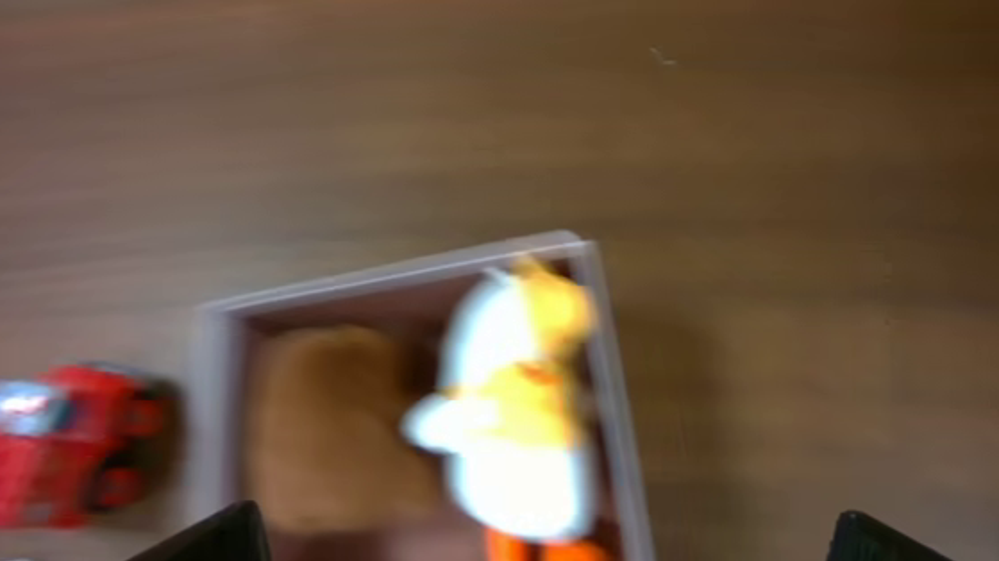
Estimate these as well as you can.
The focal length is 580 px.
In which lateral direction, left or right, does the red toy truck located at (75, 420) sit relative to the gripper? The red toy truck located at (75, 420)? left.
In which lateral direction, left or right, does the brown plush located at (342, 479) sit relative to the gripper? The brown plush located at (342, 479)? left.
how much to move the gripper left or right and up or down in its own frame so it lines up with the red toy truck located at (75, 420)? It's 10.8 inches to the left and 4.6 inches down.
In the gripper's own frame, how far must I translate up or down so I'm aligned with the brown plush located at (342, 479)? The up/down offset of the brown plush located at (342, 479) from the tool axis, in the gripper's own frame, is 4.3 inches down.
